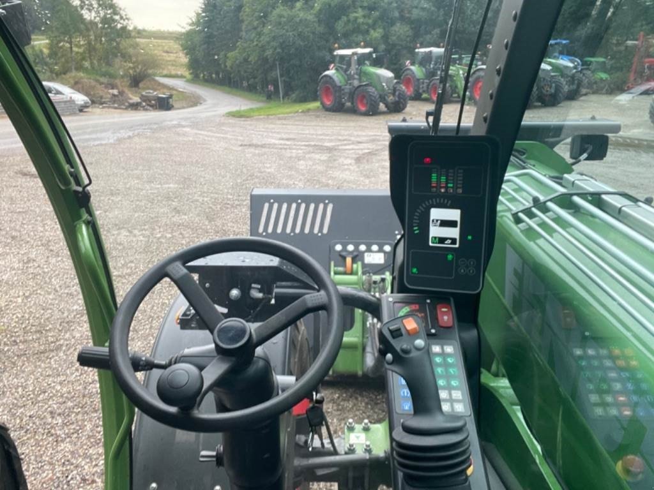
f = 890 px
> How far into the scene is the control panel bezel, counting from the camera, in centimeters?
I'd say 167 cm.
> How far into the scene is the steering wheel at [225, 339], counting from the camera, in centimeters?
I'd say 138 cm.
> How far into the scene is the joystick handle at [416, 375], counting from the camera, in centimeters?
I'd say 144 cm.
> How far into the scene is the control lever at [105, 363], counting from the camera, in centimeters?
I'd say 148 cm.
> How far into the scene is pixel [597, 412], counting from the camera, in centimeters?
I'd say 141 cm.
